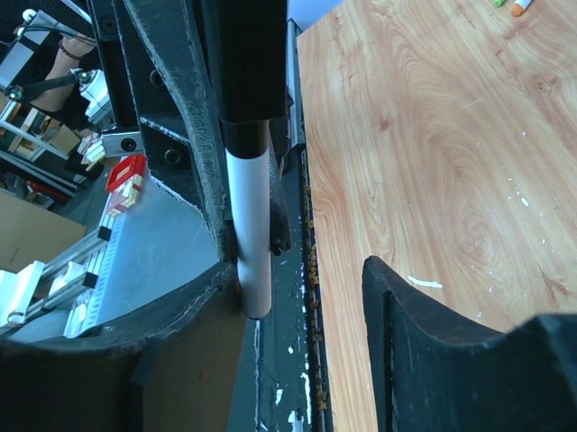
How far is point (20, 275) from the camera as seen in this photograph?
97.3cm

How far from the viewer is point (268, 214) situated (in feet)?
0.322

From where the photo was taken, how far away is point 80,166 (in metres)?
4.175

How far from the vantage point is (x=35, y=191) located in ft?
14.727

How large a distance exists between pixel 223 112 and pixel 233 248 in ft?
0.134

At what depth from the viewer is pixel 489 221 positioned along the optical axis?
1.032 ft

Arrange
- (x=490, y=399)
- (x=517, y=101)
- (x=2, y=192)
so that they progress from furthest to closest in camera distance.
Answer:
1. (x=2, y=192)
2. (x=517, y=101)
3. (x=490, y=399)

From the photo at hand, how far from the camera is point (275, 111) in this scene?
77 mm

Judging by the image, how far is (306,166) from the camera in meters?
0.521

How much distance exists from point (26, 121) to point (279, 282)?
4.523m

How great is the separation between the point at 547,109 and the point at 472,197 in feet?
0.336

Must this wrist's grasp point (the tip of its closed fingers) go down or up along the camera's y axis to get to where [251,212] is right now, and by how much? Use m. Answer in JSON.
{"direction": "up", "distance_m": 0.018}

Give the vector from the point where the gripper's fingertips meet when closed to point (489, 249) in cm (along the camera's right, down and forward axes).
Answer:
(15.9, 1.1, 15.4)

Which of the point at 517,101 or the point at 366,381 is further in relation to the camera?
the point at 517,101

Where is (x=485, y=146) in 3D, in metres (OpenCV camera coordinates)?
(0.186, -0.066, 0.349)

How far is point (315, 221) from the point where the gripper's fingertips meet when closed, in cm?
31.1

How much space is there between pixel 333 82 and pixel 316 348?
384 mm

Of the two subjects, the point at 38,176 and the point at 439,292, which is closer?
the point at 439,292

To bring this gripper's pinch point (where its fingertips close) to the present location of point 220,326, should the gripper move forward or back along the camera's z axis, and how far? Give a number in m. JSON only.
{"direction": "back", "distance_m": 0.043}

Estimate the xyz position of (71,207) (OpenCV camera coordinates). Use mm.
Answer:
(-2269, -91, 4250)

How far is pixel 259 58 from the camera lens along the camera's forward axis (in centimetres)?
7.0

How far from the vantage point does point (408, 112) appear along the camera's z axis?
437mm

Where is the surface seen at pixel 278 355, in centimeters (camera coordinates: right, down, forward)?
(-1.0, 14.4, 40.2)

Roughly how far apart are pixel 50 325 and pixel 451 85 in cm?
86.8

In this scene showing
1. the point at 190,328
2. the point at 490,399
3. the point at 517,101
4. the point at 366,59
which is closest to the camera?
the point at 490,399

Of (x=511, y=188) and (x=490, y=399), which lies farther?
(x=511, y=188)

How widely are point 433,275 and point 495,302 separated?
0.187 feet
